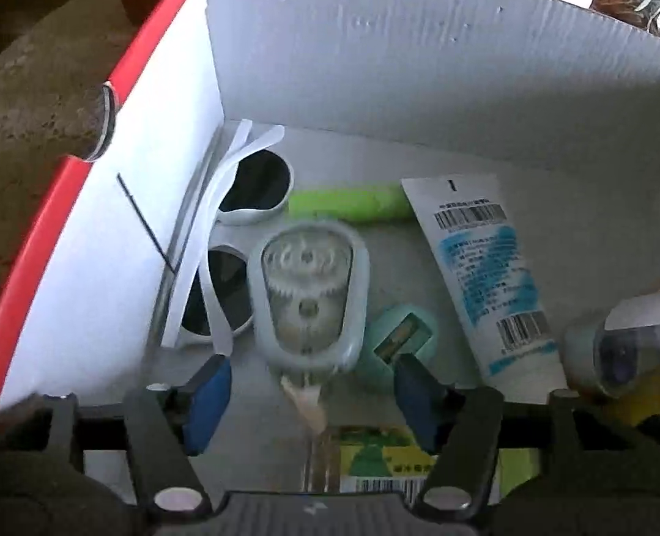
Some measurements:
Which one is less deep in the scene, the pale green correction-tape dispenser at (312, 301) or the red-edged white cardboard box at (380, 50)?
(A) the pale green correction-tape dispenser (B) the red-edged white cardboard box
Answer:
A
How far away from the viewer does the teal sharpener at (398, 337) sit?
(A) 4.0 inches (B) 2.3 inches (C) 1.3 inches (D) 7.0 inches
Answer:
D
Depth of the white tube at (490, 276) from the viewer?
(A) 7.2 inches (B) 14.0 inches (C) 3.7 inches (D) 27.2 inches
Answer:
A
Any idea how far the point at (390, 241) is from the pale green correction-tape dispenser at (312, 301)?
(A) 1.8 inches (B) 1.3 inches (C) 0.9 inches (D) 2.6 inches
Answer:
D
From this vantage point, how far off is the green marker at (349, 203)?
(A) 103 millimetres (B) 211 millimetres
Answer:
B
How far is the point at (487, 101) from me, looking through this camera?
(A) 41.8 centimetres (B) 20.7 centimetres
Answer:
B
